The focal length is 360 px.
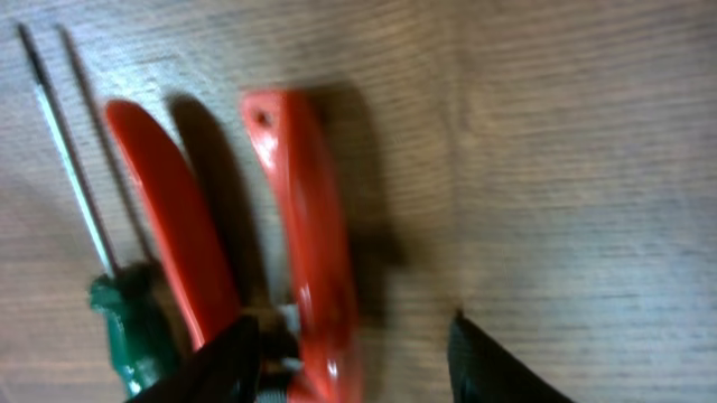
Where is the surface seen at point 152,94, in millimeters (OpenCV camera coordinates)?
(-50, -26, 89)

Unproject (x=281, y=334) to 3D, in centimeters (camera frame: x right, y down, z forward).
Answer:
(-2.2, 4.0, 10.7)

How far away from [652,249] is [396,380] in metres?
0.074

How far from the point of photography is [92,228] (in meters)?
0.104

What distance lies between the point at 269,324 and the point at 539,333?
0.244 ft

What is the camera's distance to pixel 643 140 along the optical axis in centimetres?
7.5

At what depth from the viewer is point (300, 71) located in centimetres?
8.1

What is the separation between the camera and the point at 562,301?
0.089 meters

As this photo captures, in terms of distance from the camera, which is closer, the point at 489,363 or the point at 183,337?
the point at 489,363

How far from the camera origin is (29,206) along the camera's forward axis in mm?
108

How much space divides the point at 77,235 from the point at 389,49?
105 millimetres

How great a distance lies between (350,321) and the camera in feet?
0.300

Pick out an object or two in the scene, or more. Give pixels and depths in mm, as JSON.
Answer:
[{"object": "red-handled pliers", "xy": [308, 213], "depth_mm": 81}, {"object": "green screwdriver", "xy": [121, 319], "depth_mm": 100}]

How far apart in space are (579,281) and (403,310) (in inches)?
1.72

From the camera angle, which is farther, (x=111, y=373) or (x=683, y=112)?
(x=111, y=373)

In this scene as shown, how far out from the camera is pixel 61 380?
0.436 ft

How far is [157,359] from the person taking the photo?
0.105m

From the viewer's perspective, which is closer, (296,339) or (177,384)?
(177,384)
